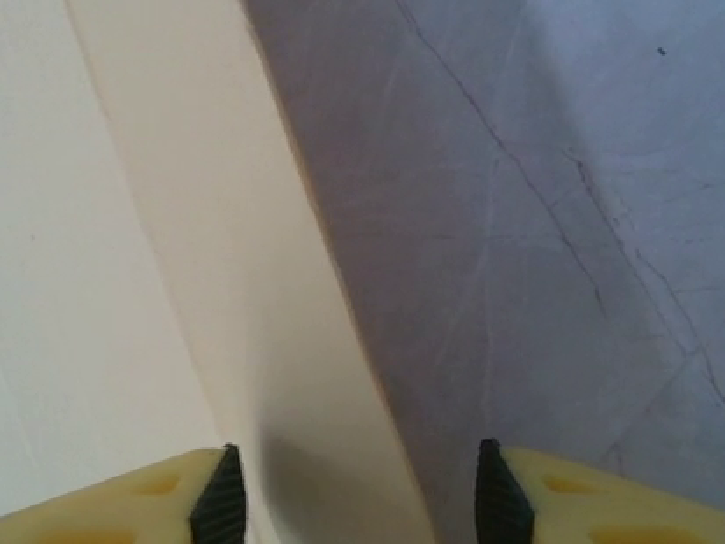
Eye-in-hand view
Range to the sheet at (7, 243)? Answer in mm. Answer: ~123 mm
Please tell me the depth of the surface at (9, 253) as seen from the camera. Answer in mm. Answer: ~123 mm
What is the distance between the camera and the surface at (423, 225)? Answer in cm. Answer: ~10.1 cm
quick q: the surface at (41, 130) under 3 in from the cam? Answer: no
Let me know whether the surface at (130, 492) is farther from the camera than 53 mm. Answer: yes
